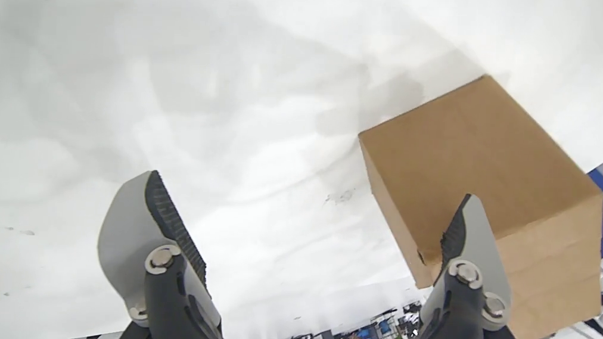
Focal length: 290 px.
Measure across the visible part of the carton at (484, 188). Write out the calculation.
Actual size ~ 15.1 cm
Opposite edges: (441, 96), (552, 332)
Apparent size = sqrt((552 - 441)**2 + (332 - 96)**2) = 261 px
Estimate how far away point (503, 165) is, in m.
0.129
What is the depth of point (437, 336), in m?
0.067
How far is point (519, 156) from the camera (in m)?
0.128
